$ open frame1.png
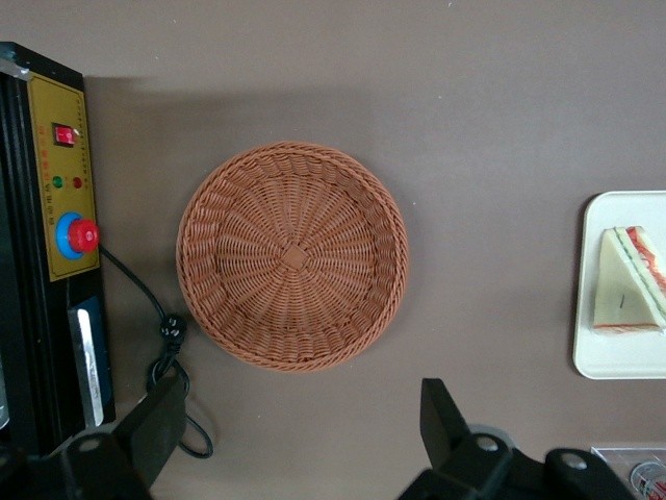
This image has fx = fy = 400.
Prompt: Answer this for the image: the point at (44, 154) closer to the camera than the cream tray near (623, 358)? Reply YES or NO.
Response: YES.

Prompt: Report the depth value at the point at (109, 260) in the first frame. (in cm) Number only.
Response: 56.2

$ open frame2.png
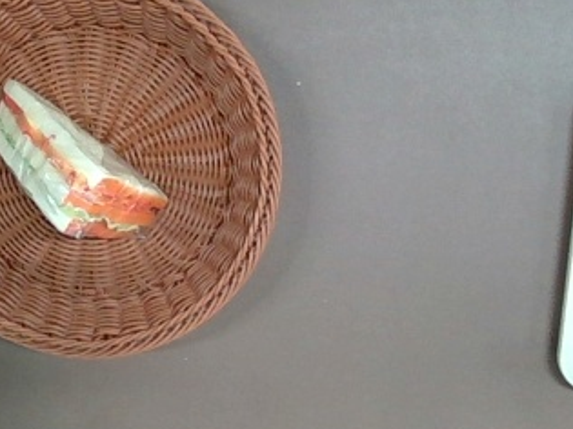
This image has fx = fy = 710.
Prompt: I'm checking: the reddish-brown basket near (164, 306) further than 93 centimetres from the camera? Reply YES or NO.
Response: NO.

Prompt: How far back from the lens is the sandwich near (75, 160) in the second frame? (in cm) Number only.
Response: 45.3

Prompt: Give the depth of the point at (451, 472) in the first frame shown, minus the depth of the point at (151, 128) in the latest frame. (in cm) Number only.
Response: -45.8

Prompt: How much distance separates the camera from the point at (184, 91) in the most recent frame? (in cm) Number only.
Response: 55.2

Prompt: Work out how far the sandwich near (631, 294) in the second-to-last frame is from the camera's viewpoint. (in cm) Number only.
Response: 50.1

